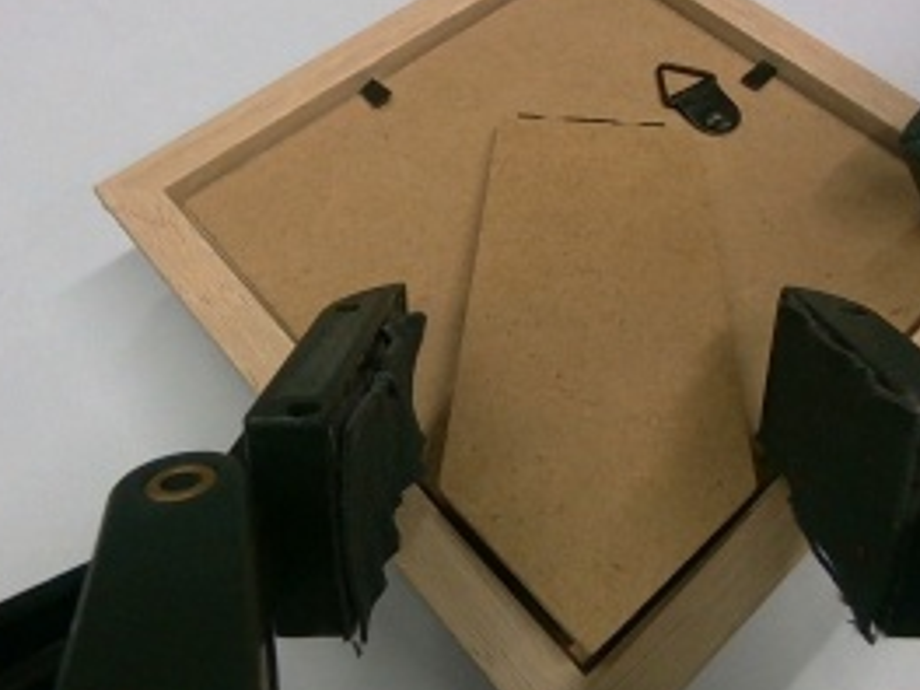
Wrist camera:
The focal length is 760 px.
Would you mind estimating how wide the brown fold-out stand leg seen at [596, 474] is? Approximately 36 mm.
